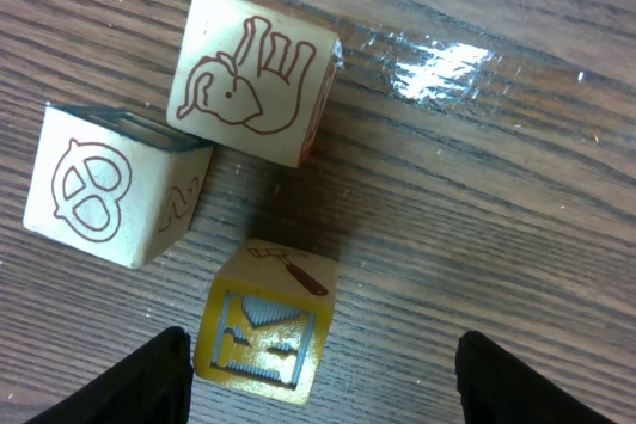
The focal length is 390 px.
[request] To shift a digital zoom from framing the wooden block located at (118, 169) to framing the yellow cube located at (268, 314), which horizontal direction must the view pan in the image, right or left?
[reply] right
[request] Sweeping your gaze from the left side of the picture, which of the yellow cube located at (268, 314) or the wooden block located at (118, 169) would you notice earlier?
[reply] the wooden block
